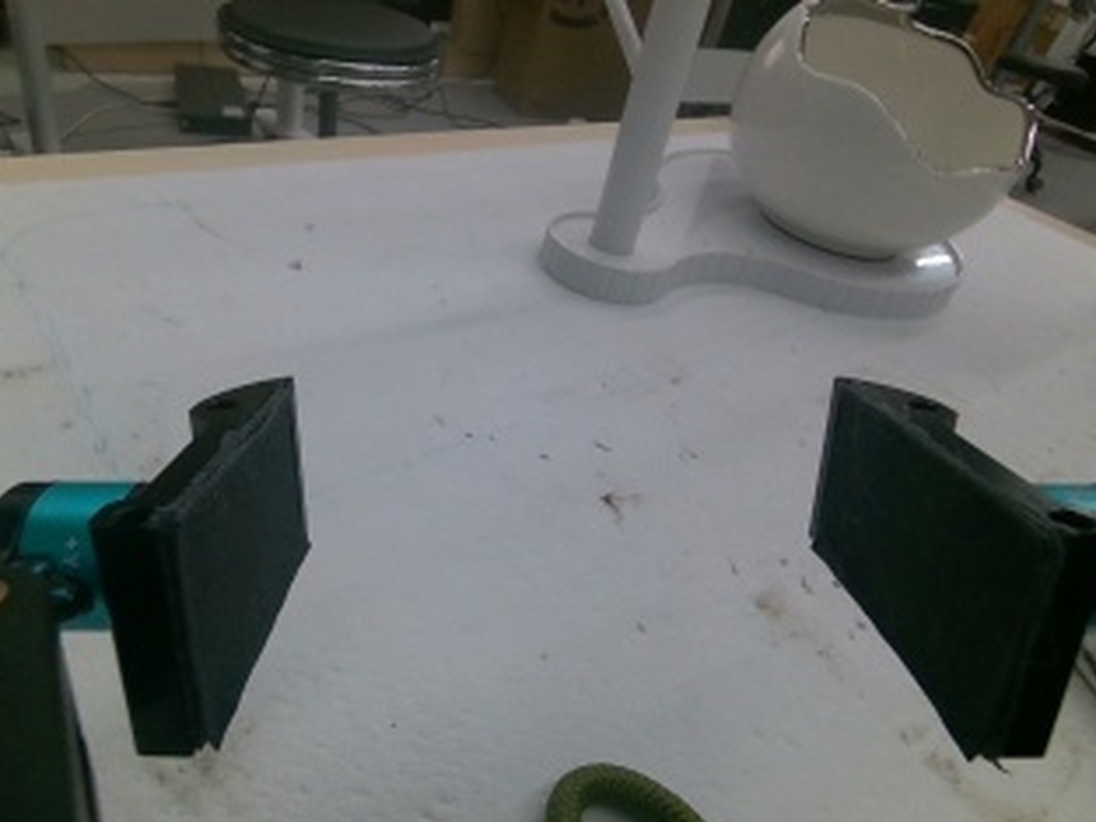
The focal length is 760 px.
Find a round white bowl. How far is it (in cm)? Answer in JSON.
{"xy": [877, 138], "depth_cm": 31.5}
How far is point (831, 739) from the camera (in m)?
0.174
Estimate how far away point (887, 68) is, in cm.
36.0
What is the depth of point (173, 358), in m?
0.237
